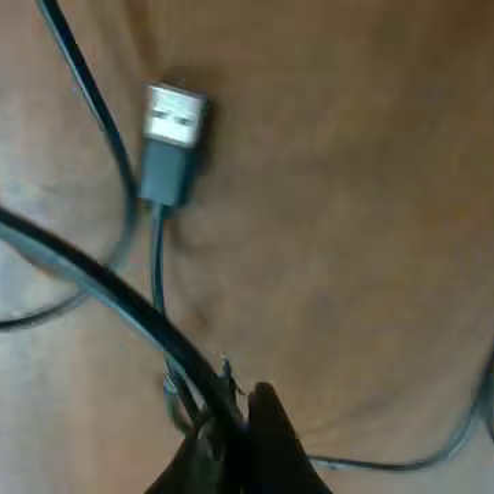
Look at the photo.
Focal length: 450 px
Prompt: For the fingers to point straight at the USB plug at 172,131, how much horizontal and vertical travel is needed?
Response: 19 millimeters to the left, 49 millimeters up

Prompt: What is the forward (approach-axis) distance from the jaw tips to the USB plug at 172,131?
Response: 43 millimeters

